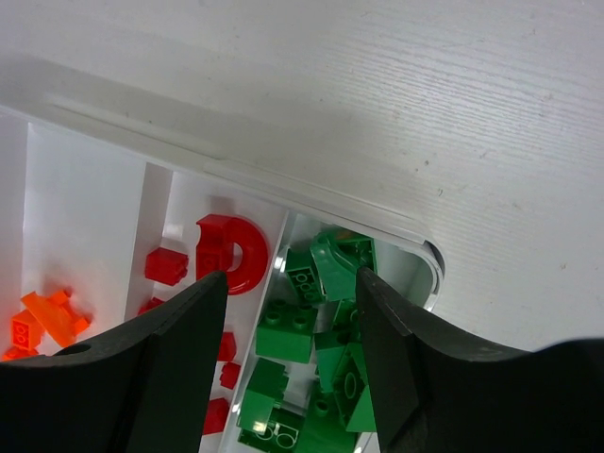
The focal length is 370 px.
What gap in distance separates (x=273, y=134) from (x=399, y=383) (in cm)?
16.8

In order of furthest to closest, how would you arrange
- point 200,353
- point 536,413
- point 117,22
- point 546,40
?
point 117,22
point 546,40
point 200,353
point 536,413

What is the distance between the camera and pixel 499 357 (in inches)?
2.35

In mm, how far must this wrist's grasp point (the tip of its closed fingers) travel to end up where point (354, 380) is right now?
81

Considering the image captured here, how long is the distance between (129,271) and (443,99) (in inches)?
7.96

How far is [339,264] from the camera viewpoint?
0.182m

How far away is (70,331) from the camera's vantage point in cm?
25.0

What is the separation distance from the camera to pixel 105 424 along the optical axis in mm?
61

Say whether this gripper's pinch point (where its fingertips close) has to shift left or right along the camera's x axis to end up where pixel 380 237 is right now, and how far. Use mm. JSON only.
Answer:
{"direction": "right", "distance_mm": 42}

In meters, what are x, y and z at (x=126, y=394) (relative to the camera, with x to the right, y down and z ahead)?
(-0.032, 0.030, 0.066)

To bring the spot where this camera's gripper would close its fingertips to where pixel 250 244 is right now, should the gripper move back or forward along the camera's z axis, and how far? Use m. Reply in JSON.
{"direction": "forward", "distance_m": 0.072}

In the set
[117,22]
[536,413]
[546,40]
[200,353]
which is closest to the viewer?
[536,413]

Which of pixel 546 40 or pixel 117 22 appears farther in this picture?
pixel 117 22

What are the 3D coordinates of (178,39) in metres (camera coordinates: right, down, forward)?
(-0.071, -0.108, 0.211)

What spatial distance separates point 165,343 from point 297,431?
0.668ft

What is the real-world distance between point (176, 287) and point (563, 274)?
24.1cm

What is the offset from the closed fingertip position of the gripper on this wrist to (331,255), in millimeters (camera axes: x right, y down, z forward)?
(19, -7, 32)

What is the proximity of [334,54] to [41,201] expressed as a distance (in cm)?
21.3

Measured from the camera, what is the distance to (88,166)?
0.774ft

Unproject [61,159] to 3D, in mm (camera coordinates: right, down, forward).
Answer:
(-156, -45, 237)

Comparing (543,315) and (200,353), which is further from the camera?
(543,315)

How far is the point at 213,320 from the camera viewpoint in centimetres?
12.7

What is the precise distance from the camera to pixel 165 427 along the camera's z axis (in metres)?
0.084

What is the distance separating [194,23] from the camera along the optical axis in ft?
0.680

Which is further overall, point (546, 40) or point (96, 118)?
point (96, 118)

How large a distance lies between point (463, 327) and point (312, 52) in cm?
18.9

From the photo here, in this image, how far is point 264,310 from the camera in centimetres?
22.2
